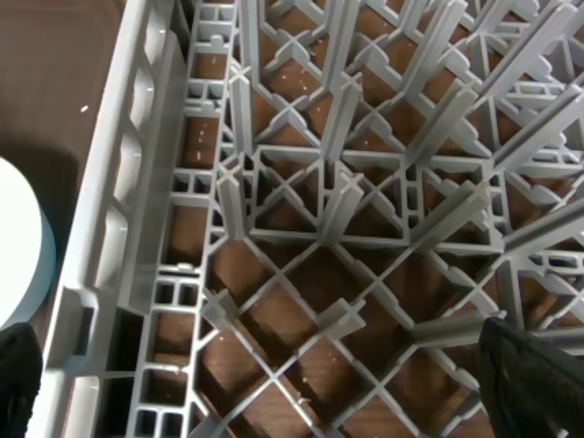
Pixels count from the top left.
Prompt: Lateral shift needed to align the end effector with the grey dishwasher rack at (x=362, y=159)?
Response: right: 6.9 centimetres

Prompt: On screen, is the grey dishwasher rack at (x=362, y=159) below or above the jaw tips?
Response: above

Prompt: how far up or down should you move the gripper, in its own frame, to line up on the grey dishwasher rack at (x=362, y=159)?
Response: down: 2.1 centimetres

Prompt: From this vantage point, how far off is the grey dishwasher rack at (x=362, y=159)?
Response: about 27.5 centimetres

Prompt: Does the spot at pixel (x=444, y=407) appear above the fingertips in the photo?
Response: no

